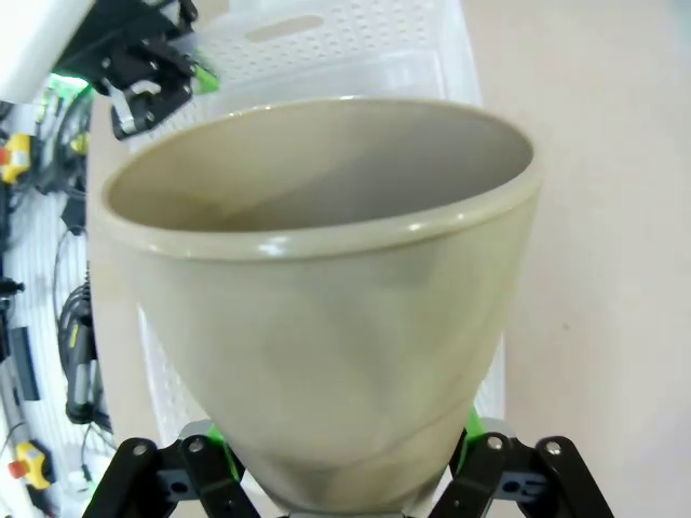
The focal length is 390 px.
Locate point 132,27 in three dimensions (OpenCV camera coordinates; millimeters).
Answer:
(-106, -121, 145)

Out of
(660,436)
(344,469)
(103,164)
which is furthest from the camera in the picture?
(103,164)

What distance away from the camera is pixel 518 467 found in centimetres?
8.6

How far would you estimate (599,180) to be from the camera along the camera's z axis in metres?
0.22

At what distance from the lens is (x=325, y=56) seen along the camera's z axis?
0.822 ft

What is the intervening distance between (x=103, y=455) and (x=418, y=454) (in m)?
0.67

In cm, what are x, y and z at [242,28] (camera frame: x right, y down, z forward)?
(-6.4, -14.9, 20.0)

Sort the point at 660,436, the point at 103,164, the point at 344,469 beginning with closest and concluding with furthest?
the point at 344,469, the point at 660,436, the point at 103,164

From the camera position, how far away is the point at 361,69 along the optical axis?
0.871 feet

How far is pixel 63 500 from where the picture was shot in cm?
44.2

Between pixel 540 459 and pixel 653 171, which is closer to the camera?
pixel 540 459

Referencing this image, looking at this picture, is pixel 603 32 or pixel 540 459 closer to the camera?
pixel 540 459

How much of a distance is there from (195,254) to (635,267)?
275 mm

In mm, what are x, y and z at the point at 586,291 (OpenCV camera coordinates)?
(158, 13, 227)

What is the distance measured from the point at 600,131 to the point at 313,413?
272mm

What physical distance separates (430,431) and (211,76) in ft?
0.89

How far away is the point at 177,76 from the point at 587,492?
27.2cm

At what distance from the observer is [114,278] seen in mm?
327

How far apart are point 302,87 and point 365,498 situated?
0.28 m

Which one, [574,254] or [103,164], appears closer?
[574,254]

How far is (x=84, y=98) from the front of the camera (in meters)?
0.49

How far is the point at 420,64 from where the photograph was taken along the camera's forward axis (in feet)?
0.84

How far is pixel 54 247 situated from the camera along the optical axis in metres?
0.55
